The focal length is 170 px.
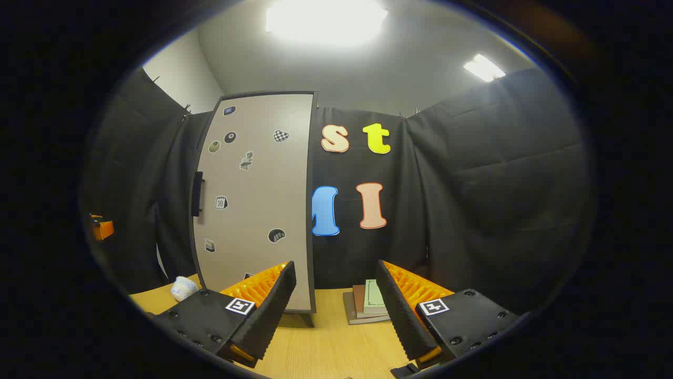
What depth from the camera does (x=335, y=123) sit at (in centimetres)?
112.4

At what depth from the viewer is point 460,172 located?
2.182 ft

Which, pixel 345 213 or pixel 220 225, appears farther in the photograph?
pixel 345 213

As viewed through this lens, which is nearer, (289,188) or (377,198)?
(289,188)

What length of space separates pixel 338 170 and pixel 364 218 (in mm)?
383

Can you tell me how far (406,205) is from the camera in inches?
37.33

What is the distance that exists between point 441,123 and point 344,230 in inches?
37.93

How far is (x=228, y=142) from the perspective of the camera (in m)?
0.42

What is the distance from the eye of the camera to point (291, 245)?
16.36 inches

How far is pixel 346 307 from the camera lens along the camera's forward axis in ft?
1.73

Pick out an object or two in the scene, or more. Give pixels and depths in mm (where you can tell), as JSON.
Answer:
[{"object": "table", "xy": [326, 347]}, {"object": "toy", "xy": [184, 287]}, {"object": "books", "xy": [368, 302], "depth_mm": 460}, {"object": "door", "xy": [252, 200], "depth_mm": 417}]

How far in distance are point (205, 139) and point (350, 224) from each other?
0.91m

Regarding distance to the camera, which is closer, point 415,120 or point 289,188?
point 289,188

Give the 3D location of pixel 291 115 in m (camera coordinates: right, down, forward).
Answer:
(-0.147, -0.283, 0.466)

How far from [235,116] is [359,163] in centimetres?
80.8

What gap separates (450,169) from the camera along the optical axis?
2.357 ft

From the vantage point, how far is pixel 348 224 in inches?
39.78

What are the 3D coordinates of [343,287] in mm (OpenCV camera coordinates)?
(41, 678, 917)
